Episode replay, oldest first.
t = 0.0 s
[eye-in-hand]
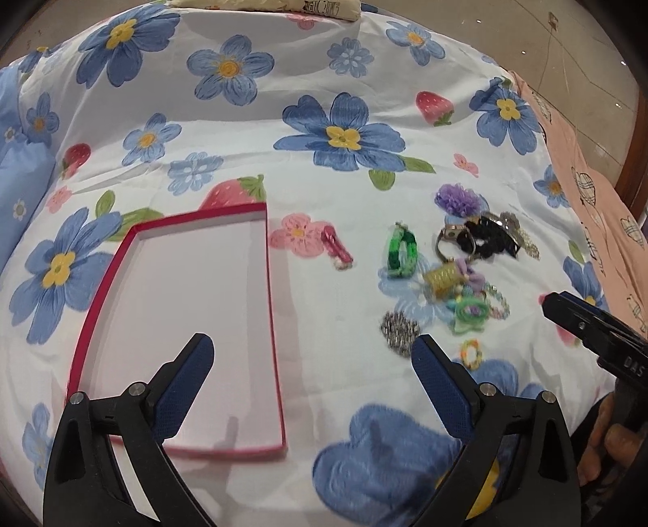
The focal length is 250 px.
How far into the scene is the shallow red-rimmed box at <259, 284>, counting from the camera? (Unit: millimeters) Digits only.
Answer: 261
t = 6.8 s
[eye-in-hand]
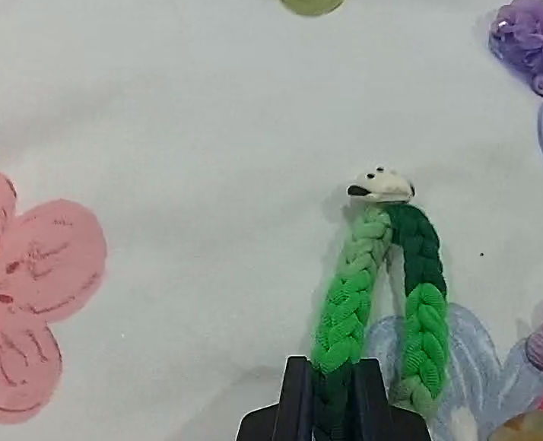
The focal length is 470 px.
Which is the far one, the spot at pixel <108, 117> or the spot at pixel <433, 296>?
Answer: spot at pixel <108, 117>
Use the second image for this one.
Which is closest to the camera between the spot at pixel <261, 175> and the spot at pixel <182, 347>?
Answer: spot at pixel <182, 347>
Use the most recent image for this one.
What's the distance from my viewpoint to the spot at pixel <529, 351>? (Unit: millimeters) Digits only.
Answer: 133
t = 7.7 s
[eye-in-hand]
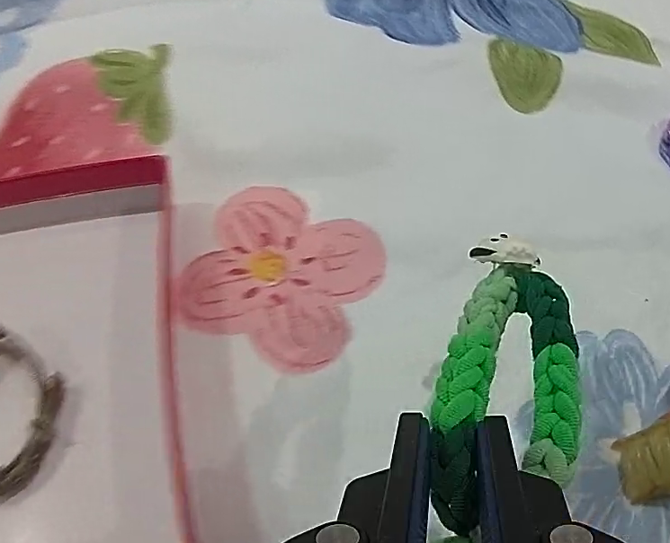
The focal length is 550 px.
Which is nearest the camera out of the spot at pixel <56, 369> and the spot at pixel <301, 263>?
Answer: spot at pixel <56, 369>
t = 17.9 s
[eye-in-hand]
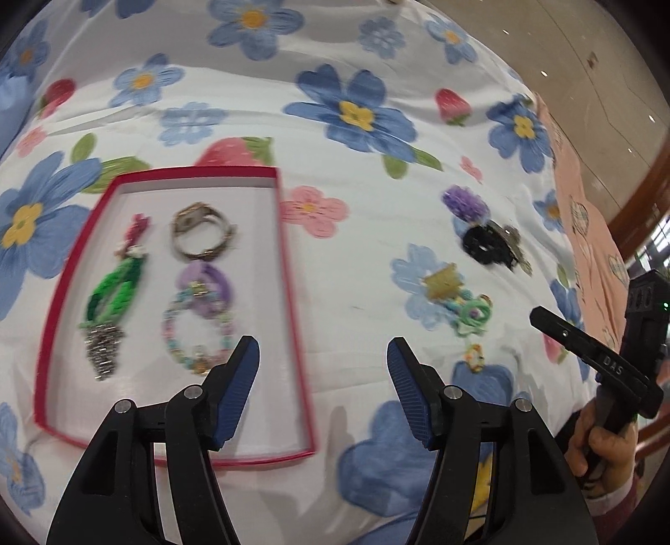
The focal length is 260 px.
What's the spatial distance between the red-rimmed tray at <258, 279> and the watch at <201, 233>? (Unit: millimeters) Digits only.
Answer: 81
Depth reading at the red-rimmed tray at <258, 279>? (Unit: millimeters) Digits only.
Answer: 222
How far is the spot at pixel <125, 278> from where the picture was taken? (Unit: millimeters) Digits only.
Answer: 176
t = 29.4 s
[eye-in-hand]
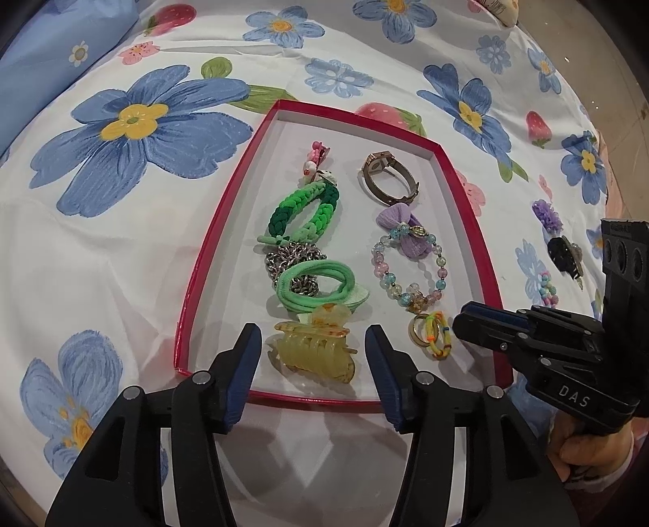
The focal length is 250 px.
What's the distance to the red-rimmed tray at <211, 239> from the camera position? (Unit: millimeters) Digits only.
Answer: 136
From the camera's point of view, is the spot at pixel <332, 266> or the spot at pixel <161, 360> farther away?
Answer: spot at pixel <332, 266>
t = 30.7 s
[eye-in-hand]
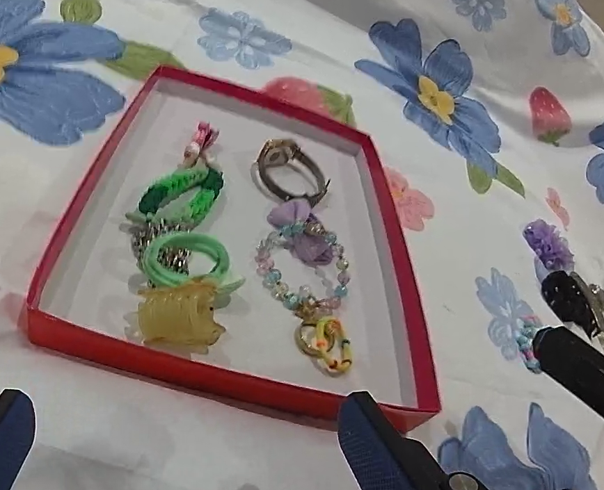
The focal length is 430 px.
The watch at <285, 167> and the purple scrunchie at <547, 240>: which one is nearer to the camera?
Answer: watch
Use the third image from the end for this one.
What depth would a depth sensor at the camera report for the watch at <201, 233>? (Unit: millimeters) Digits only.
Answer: 236
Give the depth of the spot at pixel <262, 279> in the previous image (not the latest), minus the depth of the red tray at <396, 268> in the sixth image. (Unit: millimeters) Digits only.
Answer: -148
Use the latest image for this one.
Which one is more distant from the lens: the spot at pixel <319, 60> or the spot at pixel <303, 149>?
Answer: spot at pixel <319, 60>
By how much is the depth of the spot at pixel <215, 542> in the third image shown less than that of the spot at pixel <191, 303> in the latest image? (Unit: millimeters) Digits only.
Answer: 25
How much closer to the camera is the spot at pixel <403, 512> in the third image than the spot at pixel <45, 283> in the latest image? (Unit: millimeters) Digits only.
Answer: 89
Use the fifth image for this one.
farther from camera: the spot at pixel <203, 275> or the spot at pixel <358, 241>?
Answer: spot at pixel <358, 241>
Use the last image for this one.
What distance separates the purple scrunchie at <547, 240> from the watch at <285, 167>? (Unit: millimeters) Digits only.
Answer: 386
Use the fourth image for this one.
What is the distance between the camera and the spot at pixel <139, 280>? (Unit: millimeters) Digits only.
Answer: 189
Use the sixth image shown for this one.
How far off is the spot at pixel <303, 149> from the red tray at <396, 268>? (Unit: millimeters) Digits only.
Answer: 152
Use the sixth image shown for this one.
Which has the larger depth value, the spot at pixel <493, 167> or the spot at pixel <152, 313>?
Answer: spot at pixel <493, 167>
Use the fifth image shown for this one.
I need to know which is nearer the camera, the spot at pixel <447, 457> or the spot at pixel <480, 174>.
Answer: spot at pixel <447, 457>
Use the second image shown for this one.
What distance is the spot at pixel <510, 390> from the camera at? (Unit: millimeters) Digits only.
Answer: 127
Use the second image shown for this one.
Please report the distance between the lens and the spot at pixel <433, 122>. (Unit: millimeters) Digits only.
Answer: 175
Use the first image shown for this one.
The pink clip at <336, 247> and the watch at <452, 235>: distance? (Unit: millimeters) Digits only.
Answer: 170
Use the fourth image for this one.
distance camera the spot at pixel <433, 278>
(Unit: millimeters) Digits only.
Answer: 265
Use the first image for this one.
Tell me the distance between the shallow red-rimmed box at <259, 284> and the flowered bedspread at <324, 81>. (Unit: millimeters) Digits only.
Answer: 481
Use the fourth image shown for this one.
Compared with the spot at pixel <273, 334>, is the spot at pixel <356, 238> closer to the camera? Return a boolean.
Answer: false
